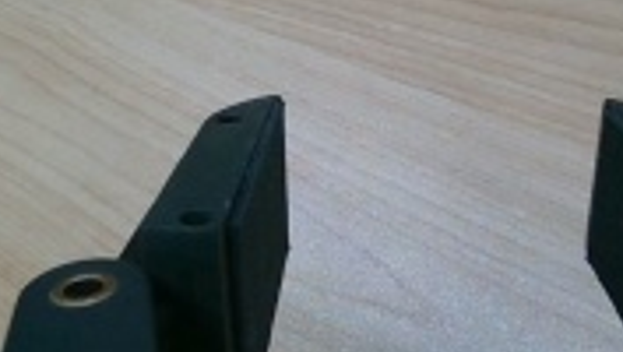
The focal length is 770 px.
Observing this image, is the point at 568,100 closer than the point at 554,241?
No

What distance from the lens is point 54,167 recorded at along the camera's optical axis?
17.0cm

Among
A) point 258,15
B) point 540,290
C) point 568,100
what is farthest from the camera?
point 258,15

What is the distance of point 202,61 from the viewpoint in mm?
184

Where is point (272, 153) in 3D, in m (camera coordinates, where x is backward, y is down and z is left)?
(-0.094, -0.003, 0.004)

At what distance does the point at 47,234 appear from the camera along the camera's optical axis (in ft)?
0.52

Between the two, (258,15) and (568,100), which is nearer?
(568,100)

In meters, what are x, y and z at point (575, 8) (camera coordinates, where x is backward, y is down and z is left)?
(-0.181, -0.041, -0.065)

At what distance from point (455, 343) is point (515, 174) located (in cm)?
3.9

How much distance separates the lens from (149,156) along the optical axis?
168 mm

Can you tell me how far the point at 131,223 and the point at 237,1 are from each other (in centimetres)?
6.7

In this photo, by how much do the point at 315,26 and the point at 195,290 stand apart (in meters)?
0.12

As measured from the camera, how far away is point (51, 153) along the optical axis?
0.17 metres

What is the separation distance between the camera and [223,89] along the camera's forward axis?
0.18 metres

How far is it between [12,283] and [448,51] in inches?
4.13

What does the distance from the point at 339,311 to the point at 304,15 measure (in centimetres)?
8.1

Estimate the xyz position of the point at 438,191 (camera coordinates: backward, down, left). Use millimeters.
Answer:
(-154, 3, -26)

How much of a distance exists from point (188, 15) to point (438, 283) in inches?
3.80

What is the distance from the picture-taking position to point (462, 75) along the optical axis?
0.17 meters

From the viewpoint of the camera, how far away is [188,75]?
181mm

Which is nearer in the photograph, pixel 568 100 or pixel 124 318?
pixel 124 318

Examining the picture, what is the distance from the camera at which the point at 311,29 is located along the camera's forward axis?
18.6cm

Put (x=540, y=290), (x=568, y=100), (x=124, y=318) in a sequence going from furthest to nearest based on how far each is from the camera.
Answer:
(x=568, y=100) → (x=540, y=290) → (x=124, y=318)
